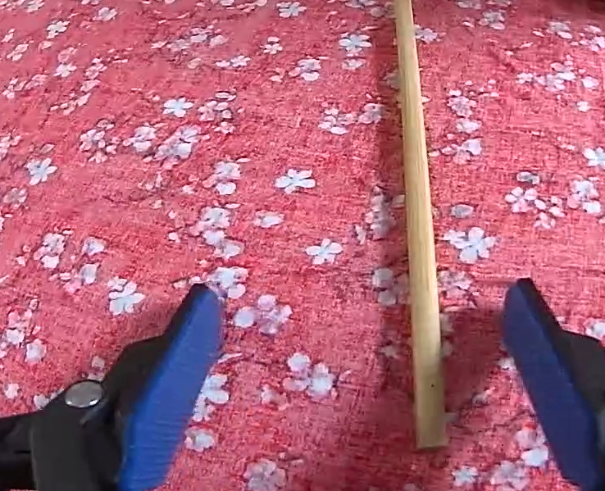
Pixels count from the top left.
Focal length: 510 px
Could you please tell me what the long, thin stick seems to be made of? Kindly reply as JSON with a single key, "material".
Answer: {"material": "wood"}
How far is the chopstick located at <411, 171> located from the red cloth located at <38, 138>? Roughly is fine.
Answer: around 0.13 m
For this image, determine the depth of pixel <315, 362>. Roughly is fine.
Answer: around 0.12 m
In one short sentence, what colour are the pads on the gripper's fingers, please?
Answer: The pads on the gripper's fingers are blue.
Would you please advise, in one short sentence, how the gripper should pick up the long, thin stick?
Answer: Please close the fingers gently across its narrow width and lift it slowly, so that it doesn't snag the fabric.
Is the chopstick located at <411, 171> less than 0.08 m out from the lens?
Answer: nope
